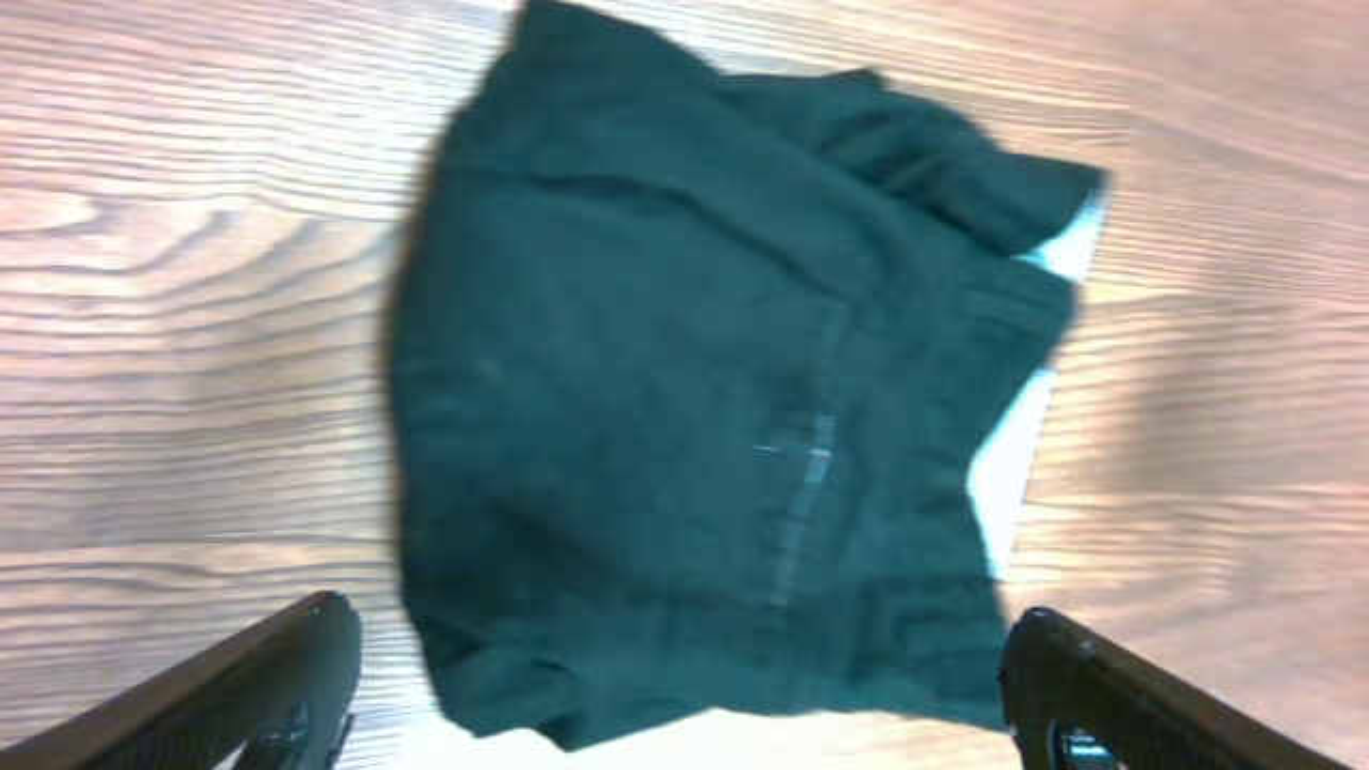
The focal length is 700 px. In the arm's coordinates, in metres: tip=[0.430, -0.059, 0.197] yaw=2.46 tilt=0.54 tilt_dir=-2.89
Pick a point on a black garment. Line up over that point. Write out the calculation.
Black garment: at (730, 330)
Going straight down, the gripper lands at: (525, 460)
Gap right in the image ≈ 0.081 m
Gap up in the image ≈ 0.051 m
Image right, in the arm's axes = (cos(yaw), sin(yaw)) = (cos(2.46), sin(2.46)) = (-0.777, 0.630)
Image up, in the arm's axes = (-sin(yaw), cos(yaw)) = (-0.630, -0.777)
Move = gap right × image right + gap up × image up = 0.081 × (-0.777, 0.630) + 0.051 × (-0.630, -0.777) = (-0.095, 0.011) m
New position = tip + move = (0.430, -0.059) + (-0.095, 0.011) = (0.335, -0.048) m
Distance to move = √((-0.095)² + 0.011²) = 0.096 m
Lined up already (within 0.02 m)? 0.096 ≥ 0.02, so no
